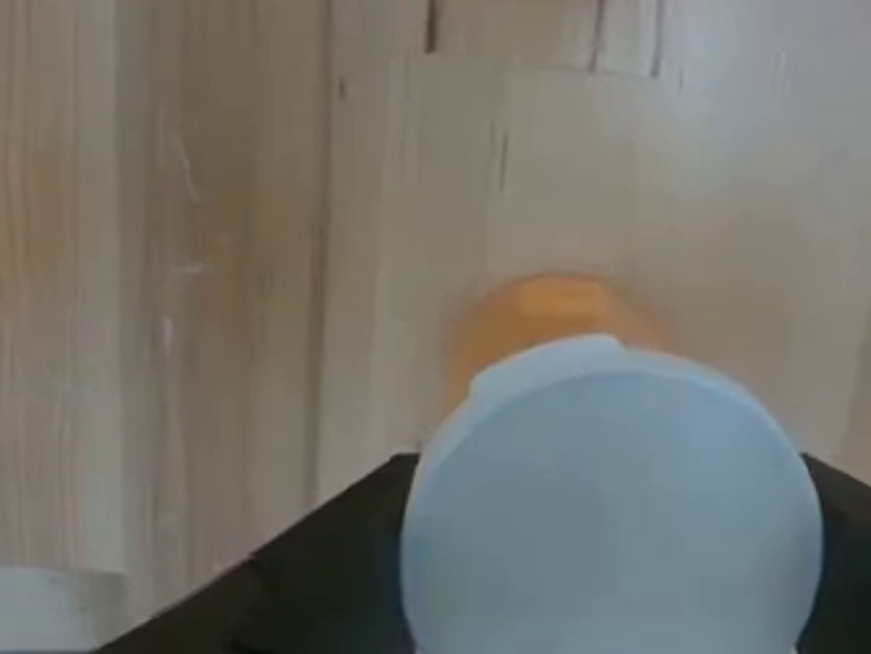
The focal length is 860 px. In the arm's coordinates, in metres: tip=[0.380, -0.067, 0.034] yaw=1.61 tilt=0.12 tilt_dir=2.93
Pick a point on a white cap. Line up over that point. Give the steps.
White cap: at (610, 542)
Spot straight below the gripper: (602, 487)
Gap right in the image ≈ -0.003 m
Gap up in the image ≈ 0.006 m (measured parallel to the ground, though from here the point appears below the landing spot)
Image right, in the arm's axes = (cos(yaw), sin(yaw)) = (cos(1.61), sin(1.61)) = (-0.039, 0.999)
Image up, in the arm's axes = (-sin(yaw), cos(yaw)) = (-0.999, -0.039)
Move = gap right · image right + gap up · image up = -0.003 · (-0.039, 0.999) + 0.006 · (-0.999, -0.039) = (-0.006, -0.003) m
Target = tip + move = (0.380, -0.067) + (-0.006, -0.003) = (0.374, -0.070) m
Distance to move = √((-0.006)² + (-0.003)²) = 0.007 m
Lined up to begin with (within 0.02 m)? 0.007 < 0.02, so yes
